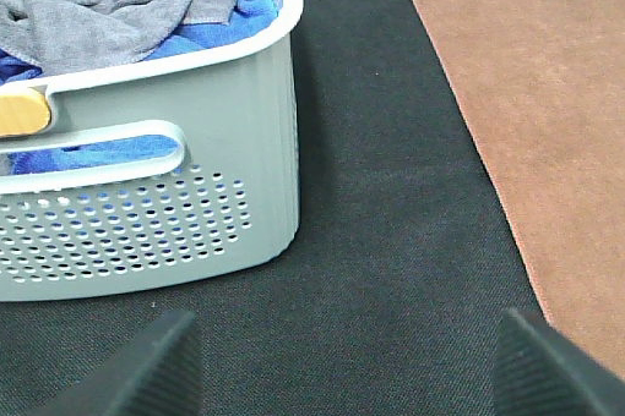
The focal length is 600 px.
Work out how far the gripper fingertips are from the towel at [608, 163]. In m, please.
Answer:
approximately 0.429 m
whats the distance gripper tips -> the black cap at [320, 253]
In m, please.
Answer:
not in view
